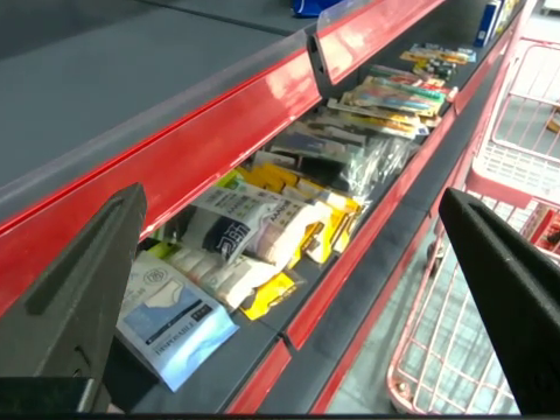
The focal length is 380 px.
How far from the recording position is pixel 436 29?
1.46 meters

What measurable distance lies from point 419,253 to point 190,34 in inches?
46.73

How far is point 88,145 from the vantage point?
0.17 meters

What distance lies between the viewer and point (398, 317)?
3.747 ft

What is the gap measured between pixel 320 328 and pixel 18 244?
3.055ft

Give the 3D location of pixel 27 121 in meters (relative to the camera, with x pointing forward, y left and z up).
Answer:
(0.187, 0.126, 0.044)

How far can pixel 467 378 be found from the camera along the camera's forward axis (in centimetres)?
102.0

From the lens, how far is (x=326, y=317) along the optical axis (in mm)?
1025

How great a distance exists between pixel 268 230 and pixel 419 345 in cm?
60.3

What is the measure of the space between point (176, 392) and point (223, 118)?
41.9cm

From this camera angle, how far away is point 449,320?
3.811 ft

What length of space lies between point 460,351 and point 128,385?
93.6 centimetres

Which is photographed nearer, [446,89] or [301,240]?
[301,240]

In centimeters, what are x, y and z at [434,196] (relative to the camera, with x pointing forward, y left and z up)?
(136.8, -54.0, 4.5)

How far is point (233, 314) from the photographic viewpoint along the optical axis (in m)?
0.58

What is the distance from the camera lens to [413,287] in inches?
47.92

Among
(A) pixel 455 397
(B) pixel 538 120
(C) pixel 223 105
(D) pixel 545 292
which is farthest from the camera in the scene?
(B) pixel 538 120

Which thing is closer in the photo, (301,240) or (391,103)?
(301,240)

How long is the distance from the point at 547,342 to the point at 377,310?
3.378 ft

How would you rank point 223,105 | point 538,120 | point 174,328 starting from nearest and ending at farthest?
point 223,105 → point 174,328 → point 538,120

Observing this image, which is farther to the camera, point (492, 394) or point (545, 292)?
point (492, 394)

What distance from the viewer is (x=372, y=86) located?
1.10m

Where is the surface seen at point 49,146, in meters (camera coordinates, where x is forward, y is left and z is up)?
(0.170, 0.105, 0.029)
